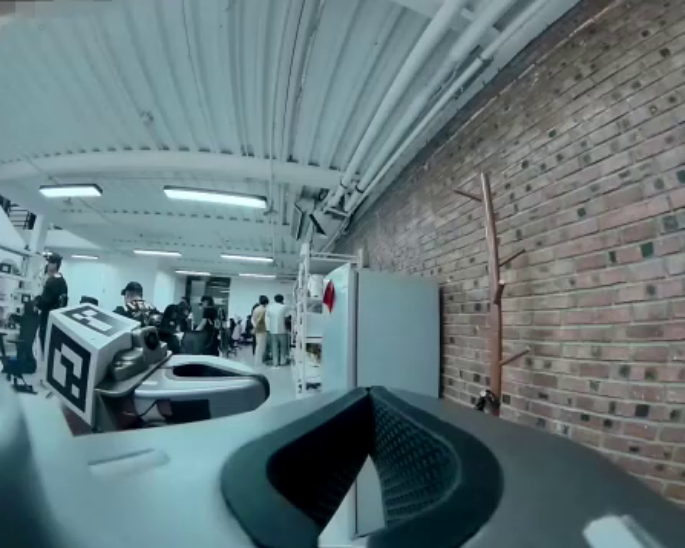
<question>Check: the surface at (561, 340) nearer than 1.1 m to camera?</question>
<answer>yes</answer>
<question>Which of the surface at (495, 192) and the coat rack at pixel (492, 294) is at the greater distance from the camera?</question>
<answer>surface at (495, 192)</answer>
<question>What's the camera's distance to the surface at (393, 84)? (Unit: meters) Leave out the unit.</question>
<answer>1.067</answer>
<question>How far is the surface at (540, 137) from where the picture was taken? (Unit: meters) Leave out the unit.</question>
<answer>0.658</answer>
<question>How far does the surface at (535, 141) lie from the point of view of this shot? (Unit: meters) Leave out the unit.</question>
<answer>0.681</answer>
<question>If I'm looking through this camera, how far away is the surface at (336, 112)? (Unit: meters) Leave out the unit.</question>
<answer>1.754</answer>
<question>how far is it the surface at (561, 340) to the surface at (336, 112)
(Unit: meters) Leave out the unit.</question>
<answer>2.160</answer>
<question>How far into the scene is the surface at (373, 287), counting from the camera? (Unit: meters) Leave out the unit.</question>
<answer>1.089</answer>
